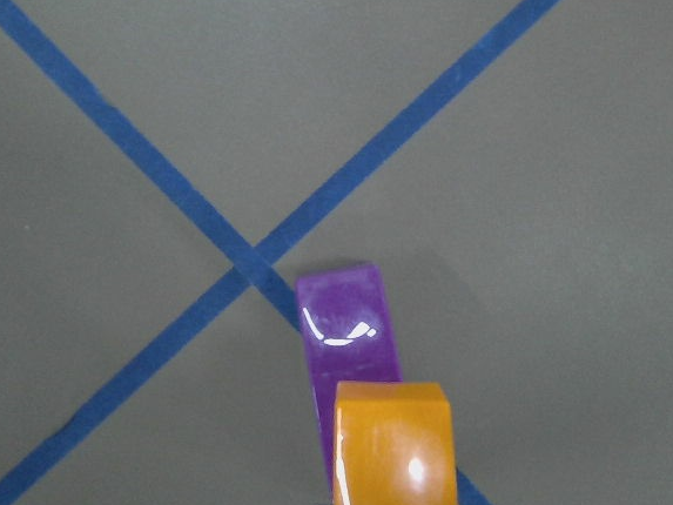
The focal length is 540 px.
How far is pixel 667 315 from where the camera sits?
22.1 centimetres

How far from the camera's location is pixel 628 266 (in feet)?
0.718

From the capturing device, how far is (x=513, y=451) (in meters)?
0.221

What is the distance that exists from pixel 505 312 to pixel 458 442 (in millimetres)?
56

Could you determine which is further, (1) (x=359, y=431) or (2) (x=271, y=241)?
(2) (x=271, y=241)

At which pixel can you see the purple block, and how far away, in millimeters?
[347, 337], 193 millimeters

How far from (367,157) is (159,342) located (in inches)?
4.26

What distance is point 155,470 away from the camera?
216 millimetres

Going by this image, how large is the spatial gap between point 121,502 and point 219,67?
17.4cm

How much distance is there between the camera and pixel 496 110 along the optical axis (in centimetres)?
21.3

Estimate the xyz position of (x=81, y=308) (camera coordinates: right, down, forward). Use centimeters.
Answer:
(-9.8, 2.1, 21.1)

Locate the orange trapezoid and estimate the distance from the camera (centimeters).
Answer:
[394, 456], 13.9 centimeters

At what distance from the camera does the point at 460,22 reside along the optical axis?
0.691 ft

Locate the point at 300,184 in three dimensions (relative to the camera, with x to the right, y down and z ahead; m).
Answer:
(-0.014, -0.026, 0.212)

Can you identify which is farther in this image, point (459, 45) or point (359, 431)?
point (459, 45)

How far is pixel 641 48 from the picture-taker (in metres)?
0.214

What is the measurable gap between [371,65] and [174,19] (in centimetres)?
7.7

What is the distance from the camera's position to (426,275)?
0.708 feet
